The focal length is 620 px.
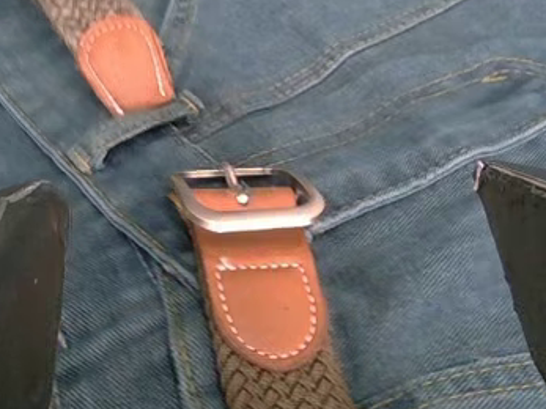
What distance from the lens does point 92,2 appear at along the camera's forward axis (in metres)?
0.212

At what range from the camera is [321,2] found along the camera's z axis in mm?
269

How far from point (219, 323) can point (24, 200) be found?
8.8 cm

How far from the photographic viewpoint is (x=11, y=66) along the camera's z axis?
0.222 meters

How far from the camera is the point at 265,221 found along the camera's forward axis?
169mm

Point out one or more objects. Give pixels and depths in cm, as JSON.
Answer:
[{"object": "buckle", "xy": [244, 200], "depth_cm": 17.8}]

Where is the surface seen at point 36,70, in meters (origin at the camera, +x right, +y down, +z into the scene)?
(-0.088, -0.050, 0.223)

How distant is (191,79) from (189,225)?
8.2 cm

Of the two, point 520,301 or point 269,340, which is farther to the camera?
point 269,340

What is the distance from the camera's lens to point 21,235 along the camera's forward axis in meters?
0.075

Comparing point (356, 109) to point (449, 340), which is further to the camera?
point (356, 109)

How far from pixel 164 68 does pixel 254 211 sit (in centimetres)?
7.6

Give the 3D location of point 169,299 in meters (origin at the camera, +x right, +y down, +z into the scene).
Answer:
(-0.029, 0.026, 0.173)

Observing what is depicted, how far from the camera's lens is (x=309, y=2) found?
0.270 m

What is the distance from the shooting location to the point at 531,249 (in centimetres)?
9.0

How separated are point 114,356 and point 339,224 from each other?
75 mm

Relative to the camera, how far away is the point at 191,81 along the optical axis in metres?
0.238

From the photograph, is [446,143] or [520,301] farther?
[446,143]
